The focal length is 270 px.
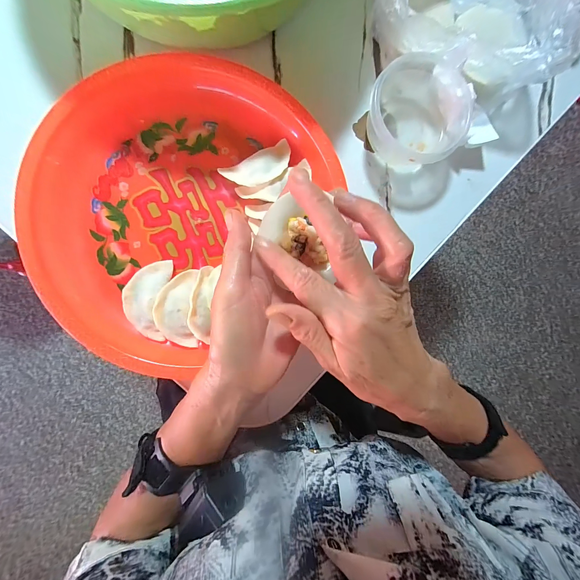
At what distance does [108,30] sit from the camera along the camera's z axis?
0.875 feet

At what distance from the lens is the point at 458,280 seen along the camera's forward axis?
1007 mm

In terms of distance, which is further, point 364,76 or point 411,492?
point 364,76

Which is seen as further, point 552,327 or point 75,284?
point 552,327

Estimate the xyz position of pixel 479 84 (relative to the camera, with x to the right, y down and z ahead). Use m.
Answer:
(0.207, -0.225, 0.295)

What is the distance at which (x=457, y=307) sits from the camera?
101.5 cm

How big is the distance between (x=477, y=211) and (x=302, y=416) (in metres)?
1.043

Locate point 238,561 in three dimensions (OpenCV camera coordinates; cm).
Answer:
(-3.1, 16.2, 16.1)

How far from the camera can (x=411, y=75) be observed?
0.975ft

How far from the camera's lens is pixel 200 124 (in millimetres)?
274

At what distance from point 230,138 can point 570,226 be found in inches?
51.08

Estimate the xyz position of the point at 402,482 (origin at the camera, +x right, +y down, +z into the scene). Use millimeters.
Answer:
(86, 148, 207)

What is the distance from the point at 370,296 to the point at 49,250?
0.282 metres

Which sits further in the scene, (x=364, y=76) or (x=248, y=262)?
(x=364, y=76)

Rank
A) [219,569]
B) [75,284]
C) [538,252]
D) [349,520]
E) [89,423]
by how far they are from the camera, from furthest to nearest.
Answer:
[538,252], [89,423], [75,284], [349,520], [219,569]

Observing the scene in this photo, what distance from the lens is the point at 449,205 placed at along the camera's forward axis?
1.031ft

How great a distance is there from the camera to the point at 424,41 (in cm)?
25.8

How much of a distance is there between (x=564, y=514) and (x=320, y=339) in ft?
0.777

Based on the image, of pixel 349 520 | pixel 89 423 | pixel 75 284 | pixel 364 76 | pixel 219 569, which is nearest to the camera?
pixel 219 569

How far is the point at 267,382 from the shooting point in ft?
0.636

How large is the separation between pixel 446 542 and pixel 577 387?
1.275 meters

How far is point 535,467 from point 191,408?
32.0 cm

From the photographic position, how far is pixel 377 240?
157mm
